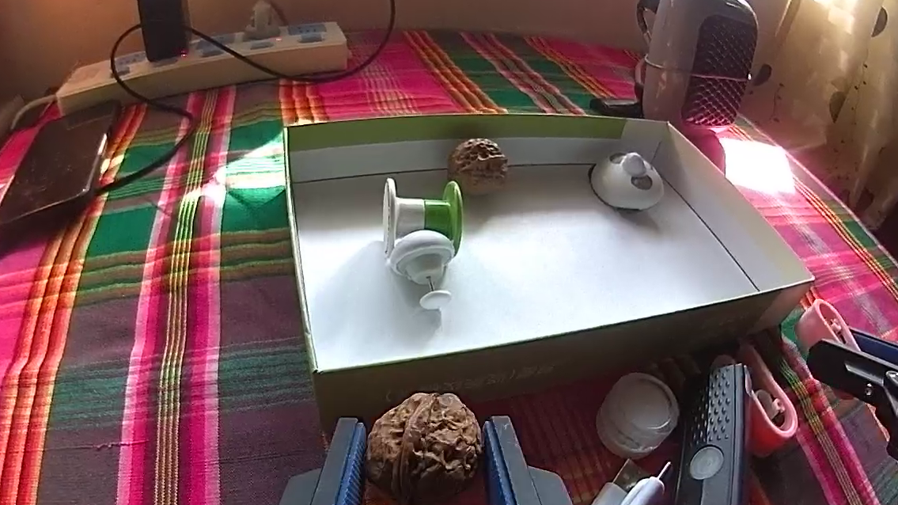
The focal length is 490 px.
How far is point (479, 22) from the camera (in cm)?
47.7
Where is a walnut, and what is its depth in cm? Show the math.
Location: (428, 442)
Opposite edges: (368, 448), (481, 452)
Span in pixels = sqrt((481 - 368)^2 + (452 - 448)^2) = 113 px
Actual span: about 2.6 cm
Depth = focal length * actual span / span in pixels = 490 * 2.6 / 113 = 11.3 cm
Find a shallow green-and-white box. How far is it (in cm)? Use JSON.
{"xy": [564, 286], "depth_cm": 21.3}
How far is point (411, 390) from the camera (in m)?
0.15
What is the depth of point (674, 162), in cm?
27.6
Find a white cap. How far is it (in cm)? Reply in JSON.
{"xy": [639, 414], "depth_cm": 15.1}
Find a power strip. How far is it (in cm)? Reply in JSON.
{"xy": [309, 46], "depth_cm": 34.4}
